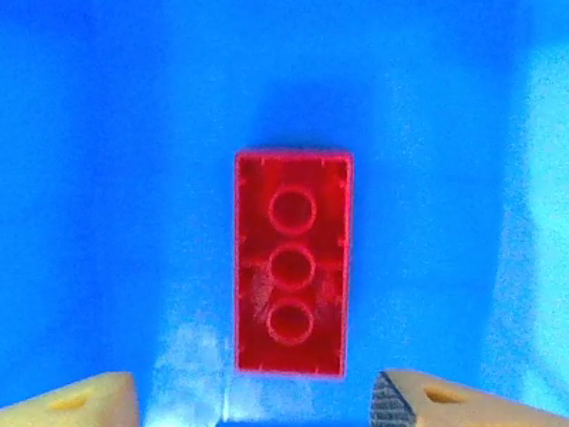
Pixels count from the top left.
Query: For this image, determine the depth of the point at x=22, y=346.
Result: That's 135 mm.
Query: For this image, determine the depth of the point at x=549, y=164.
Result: That's 156 mm.
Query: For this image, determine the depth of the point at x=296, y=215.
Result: That's 159 mm.
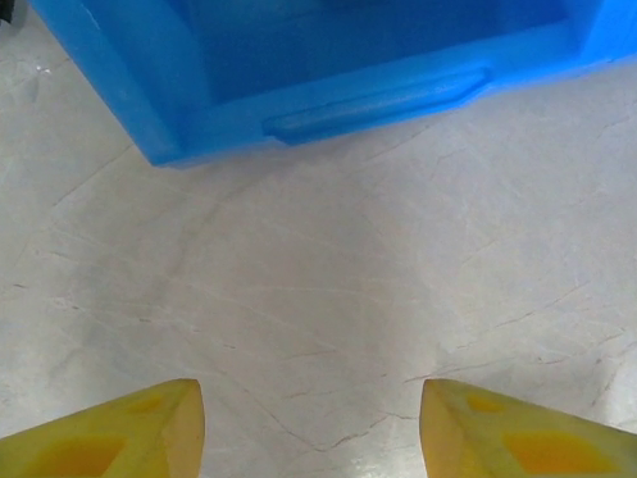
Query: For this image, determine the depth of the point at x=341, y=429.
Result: That's 224 mm.
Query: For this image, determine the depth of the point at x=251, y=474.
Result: That's 227 mm.
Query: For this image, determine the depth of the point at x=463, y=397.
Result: That's 83 mm.
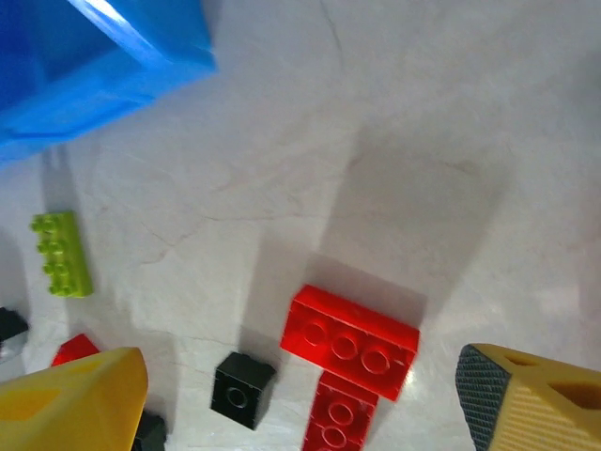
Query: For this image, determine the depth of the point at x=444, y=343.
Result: That's 184 mm.
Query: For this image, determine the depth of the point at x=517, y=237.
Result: That's 161 mm.
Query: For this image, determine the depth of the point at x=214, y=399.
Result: That's 221 mm.
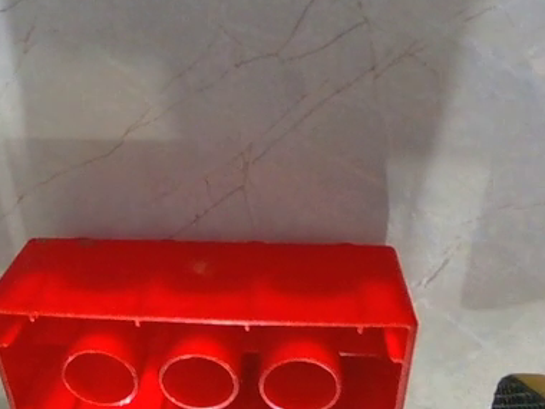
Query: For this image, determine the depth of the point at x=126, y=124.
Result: That's 92 mm.
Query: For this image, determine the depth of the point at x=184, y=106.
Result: That's 90 mm.
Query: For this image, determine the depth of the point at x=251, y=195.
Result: That's 98 mm.
